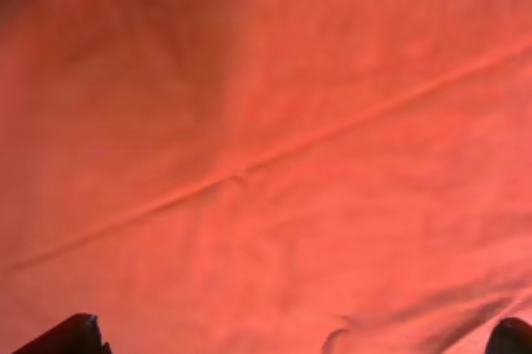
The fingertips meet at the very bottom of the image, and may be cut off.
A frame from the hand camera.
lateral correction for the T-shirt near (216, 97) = left
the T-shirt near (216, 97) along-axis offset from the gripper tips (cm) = 17
